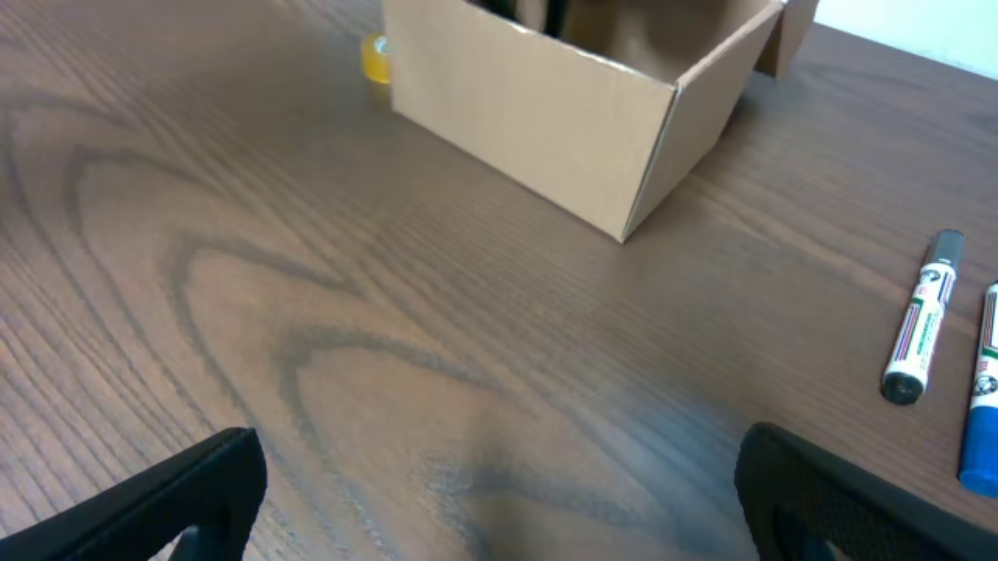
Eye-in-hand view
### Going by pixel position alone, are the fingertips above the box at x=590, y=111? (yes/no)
No

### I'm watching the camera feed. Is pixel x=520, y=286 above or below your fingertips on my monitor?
Above

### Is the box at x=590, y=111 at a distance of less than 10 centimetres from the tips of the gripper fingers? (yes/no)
No

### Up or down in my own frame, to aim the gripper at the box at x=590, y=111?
Up

